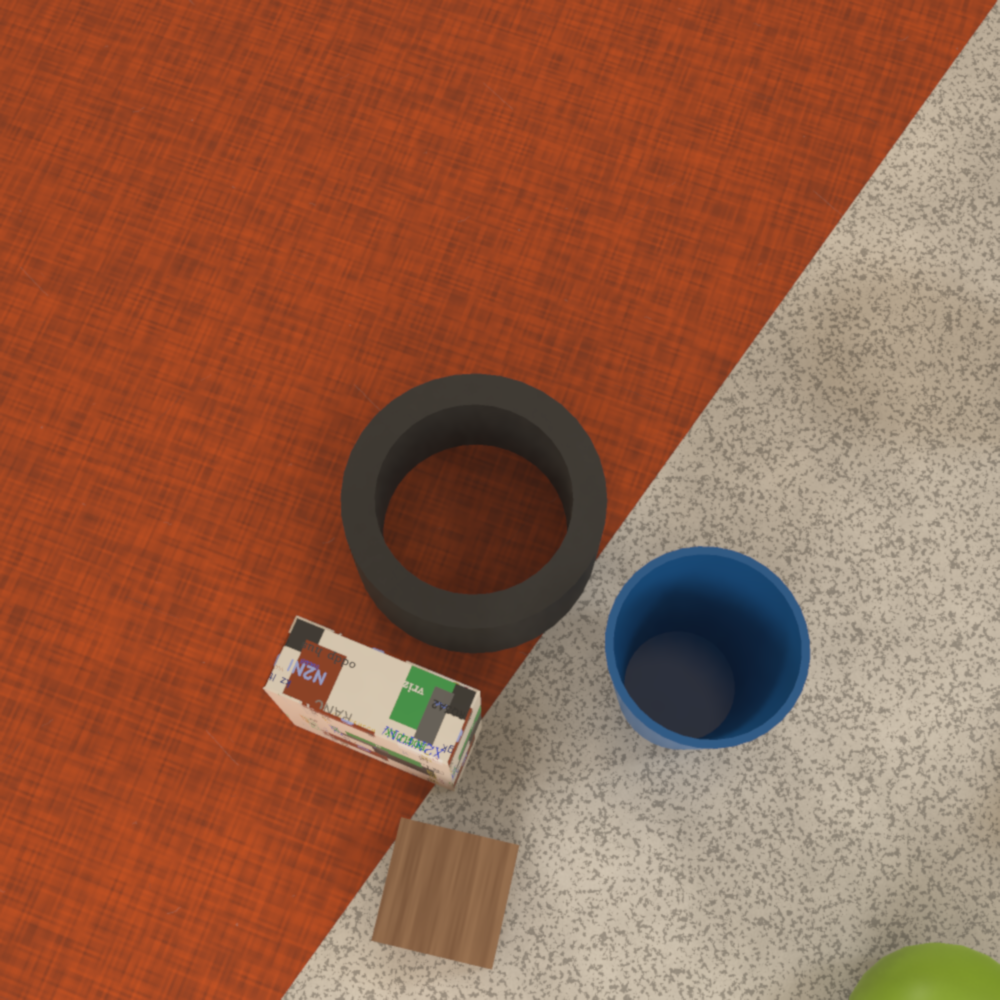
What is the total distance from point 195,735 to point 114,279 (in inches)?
8.01

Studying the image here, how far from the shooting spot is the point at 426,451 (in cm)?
61.4

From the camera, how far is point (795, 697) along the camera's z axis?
1.668 feet

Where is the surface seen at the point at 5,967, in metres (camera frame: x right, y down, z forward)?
(-0.187, 0.177, 0.563)

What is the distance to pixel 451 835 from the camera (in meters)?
0.534

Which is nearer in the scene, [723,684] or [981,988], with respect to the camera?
[981,988]

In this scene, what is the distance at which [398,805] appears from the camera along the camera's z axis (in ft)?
1.906

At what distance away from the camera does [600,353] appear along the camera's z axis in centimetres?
63.7

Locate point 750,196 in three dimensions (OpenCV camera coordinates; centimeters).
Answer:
(11.1, -13.5, 65.9)

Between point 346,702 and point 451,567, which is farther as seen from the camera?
point 451,567

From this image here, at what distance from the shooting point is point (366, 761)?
58.6 cm

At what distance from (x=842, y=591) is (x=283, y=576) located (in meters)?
0.229

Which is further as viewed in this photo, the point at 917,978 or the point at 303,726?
the point at 303,726

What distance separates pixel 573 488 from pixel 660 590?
5.3 centimetres

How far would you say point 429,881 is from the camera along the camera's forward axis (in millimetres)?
530

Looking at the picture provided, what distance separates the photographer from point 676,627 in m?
0.593

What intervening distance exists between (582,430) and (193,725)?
19.3cm
